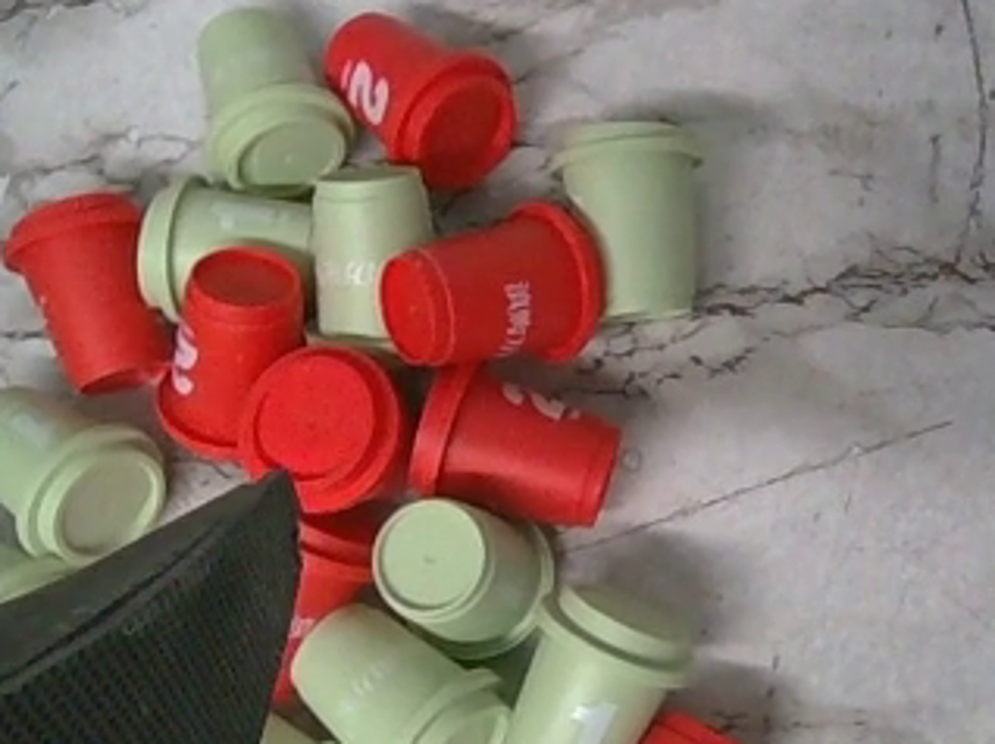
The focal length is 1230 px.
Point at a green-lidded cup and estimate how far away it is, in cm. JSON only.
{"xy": [82, 486], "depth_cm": 27.9}
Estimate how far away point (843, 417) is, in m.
0.288
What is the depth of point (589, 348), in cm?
30.0
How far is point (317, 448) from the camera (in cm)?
26.0
